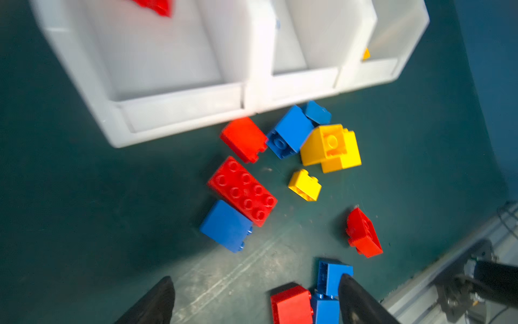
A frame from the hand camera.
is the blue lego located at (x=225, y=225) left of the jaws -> yes
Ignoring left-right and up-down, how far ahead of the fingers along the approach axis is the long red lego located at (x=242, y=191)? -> Around 8.6cm forward.
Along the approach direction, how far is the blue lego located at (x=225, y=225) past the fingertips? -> 6.7cm or so.
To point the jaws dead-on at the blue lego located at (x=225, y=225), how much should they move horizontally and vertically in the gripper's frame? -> Go 2.6cm left and 2.5cm down.
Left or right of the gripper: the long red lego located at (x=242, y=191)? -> Left for the long red lego located at (x=242, y=191).
